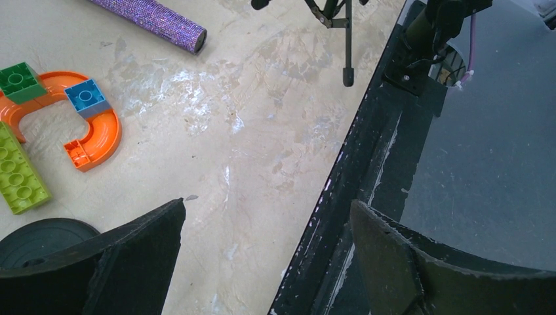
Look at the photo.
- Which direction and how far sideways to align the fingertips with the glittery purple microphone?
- Left 0.146 metres
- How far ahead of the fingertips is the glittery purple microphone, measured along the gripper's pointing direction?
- 0.294 metres
